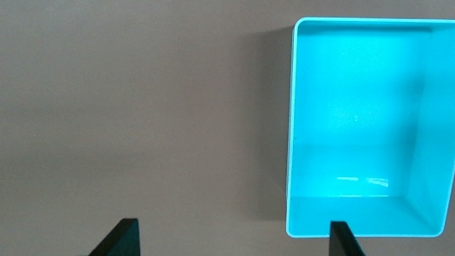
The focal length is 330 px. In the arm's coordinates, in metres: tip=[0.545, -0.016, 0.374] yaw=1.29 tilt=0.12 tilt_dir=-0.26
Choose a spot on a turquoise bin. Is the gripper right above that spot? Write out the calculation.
Turquoise bin: at (380, 86)
Going straight down, the gripper lands at: (249, 91)
Gap right in the image: about 0.214 m
Gap up in the image: about 0.005 m
Image right, in the arm's axes = (cos(yaw), sin(yaw)) = (cos(1.29), sin(1.29)) = (0.277, 0.961)
Image up, in the arm's axes = (-sin(yaw), cos(yaw)) = (-0.961, 0.277)
Move = gap right * image right + gap up * image up = 0.214 * (0.277, 0.961) + 0.005 * (-0.961, 0.277) = (0.054, 0.207) m
Goal = tip + move = (0.545, -0.016) + (0.054, 0.207) = (0.599, 0.191) m
Length of the move = sqrt(0.054^2 + 0.207^2) = 0.214 m
Lined up (within 0.02 m)? 0.214 >= 0.02, so no
